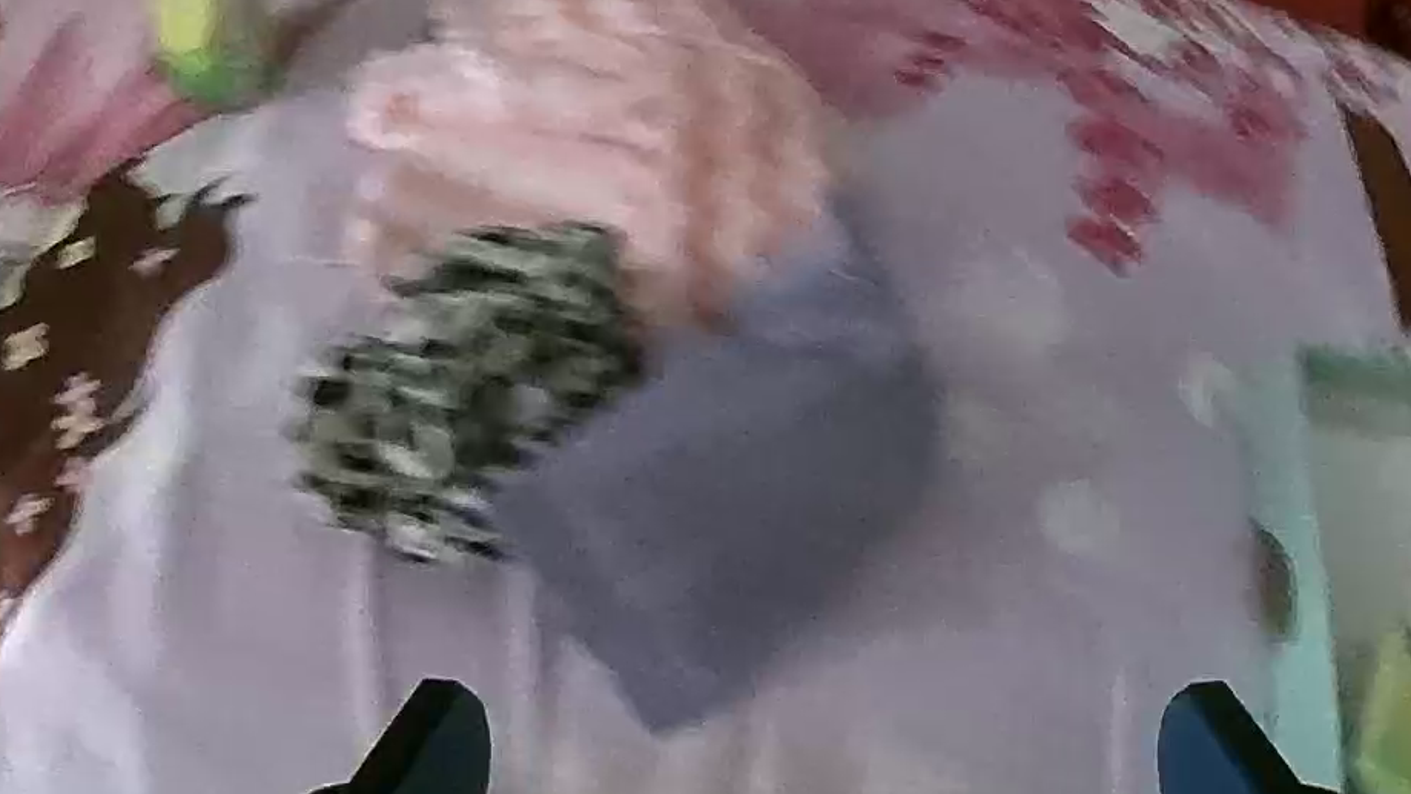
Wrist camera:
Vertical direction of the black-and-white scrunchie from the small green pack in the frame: down
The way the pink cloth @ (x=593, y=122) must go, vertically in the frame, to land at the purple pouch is down.
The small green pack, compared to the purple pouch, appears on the left side in the image.
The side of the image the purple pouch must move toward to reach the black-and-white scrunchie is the left.
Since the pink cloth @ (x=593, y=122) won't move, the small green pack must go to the right in the image to meet it.
